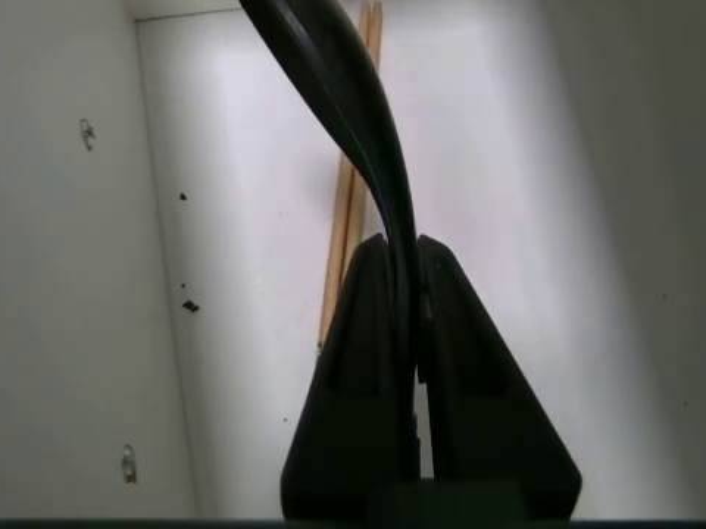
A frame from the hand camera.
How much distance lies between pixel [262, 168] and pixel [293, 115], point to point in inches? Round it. roughly 1 in
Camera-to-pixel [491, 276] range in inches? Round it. roughly 8 in
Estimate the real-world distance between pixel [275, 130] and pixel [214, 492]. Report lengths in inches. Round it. roughly 6 in
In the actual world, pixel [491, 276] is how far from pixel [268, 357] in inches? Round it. roughly 4 in
